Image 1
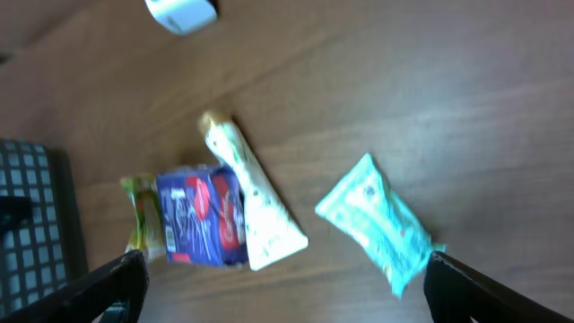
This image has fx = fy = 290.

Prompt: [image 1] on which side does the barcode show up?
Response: left

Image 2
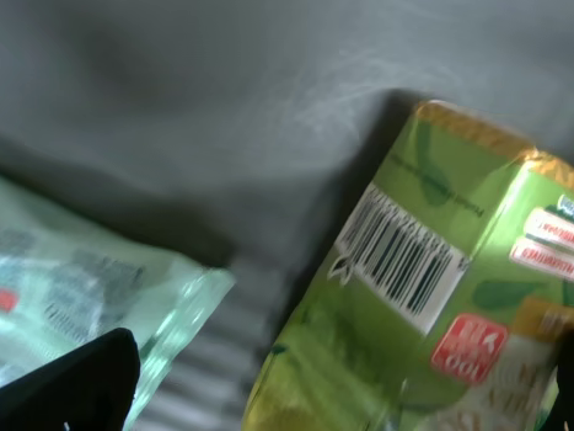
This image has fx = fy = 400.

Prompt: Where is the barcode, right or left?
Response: right

